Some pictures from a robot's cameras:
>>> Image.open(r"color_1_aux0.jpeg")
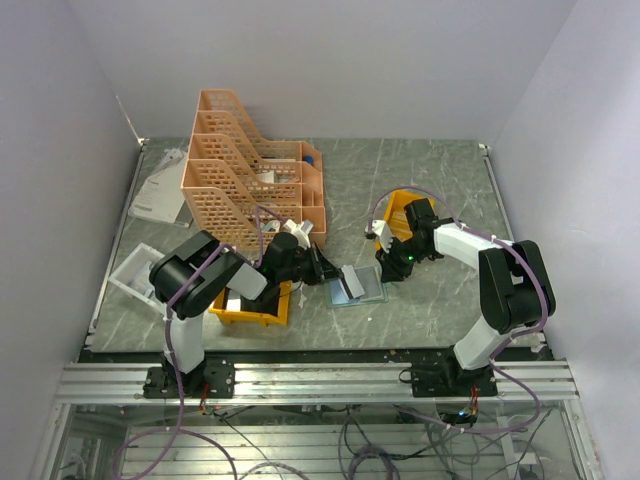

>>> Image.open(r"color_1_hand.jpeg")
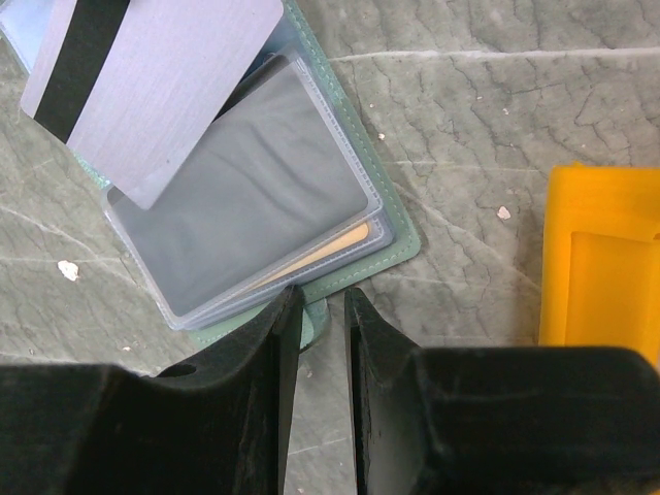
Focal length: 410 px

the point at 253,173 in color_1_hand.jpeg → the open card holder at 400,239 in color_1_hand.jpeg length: 5.5 cm
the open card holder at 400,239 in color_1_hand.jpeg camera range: 14.2 cm
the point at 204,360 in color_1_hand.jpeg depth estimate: 8.2 cm
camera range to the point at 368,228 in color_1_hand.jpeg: 12.7 cm
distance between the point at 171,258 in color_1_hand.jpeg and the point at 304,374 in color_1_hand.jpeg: 7.1 cm
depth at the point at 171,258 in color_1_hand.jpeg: 14.3 cm
